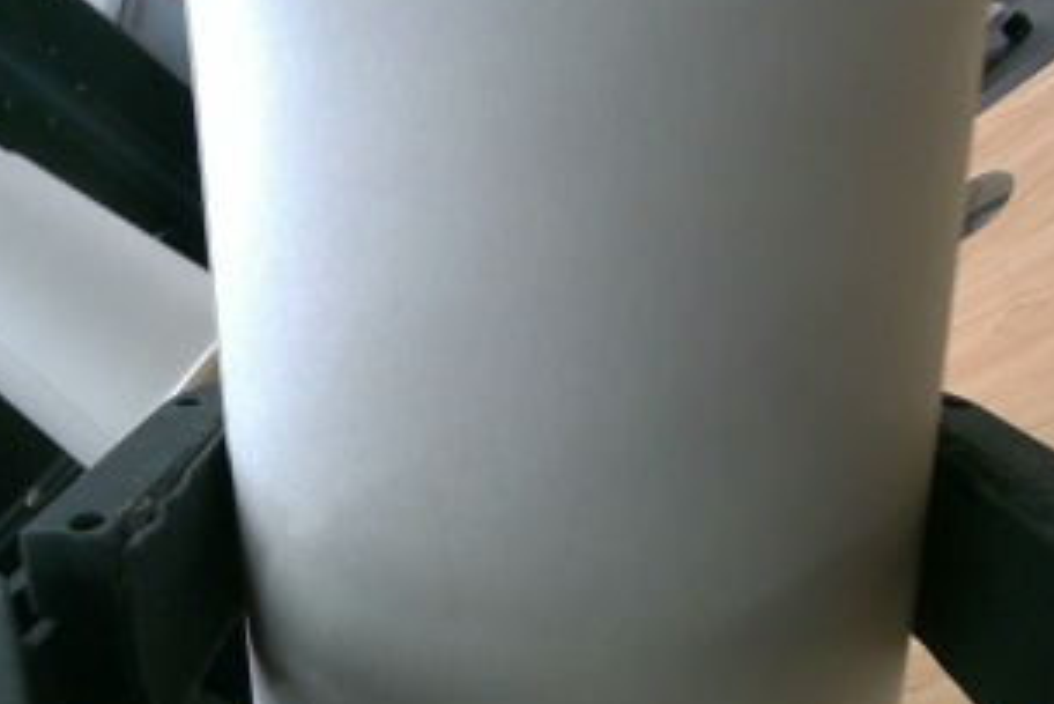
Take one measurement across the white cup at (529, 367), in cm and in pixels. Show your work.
Real size ≈ 6.6 cm
Edge pixels: (223, 367), (937, 367)
Apparent size = 937 - 223 = 714 px
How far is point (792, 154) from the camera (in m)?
0.05
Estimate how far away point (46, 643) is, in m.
0.06
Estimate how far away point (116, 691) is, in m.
0.07
